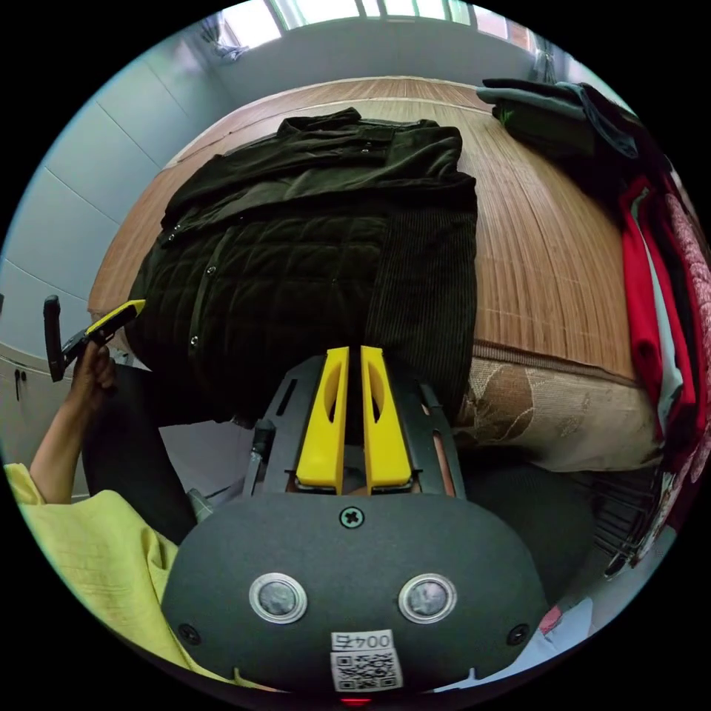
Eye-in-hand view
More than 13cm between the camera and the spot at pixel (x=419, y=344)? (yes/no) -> yes
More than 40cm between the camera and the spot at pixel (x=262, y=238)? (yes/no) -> no
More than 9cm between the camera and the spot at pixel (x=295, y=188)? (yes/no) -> yes
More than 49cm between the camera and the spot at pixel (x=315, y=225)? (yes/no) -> no
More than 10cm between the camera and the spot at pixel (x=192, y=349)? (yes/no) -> yes
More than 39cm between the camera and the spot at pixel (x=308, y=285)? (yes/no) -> no
